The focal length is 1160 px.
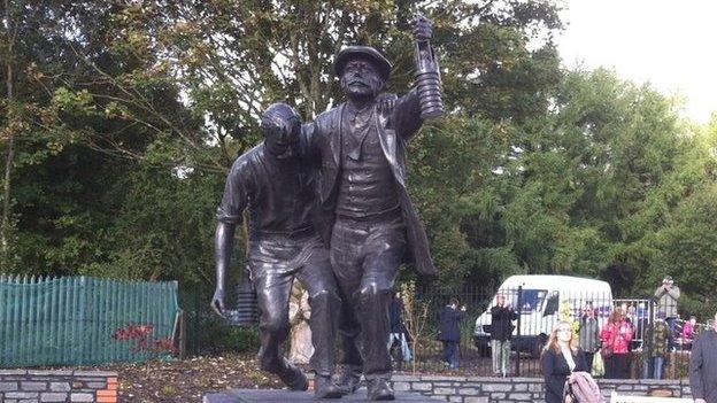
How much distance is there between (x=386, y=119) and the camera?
7441 mm

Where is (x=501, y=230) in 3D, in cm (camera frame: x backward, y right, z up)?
(-4284, 529, -106)

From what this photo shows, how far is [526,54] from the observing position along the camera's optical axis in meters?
23.7

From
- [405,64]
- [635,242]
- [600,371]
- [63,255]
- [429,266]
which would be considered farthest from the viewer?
[635,242]

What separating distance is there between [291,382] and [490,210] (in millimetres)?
34028

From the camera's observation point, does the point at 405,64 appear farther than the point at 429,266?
Yes

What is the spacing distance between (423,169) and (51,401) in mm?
9435

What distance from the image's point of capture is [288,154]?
7.70 metres

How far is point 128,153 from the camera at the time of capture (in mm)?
23844

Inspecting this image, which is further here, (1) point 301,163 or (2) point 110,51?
(2) point 110,51

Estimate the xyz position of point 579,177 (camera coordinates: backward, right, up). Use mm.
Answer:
(-48500, 9261, 1010)

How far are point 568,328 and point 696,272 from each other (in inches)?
1211

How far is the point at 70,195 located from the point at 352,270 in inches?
901

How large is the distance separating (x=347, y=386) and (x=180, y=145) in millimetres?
15844

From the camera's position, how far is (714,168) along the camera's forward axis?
161ft

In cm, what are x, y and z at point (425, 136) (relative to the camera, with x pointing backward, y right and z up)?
(-2320, 135, 131)

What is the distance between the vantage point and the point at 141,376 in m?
18.5

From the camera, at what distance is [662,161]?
49.0 meters

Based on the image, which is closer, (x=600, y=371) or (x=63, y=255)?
(x=600, y=371)

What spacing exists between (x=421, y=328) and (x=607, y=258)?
1053 inches

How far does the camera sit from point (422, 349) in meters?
22.3

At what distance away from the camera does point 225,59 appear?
2242cm

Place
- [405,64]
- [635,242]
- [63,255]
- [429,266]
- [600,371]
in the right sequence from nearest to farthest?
[429,266] → [600,371] → [405,64] → [63,255] → [635,242]
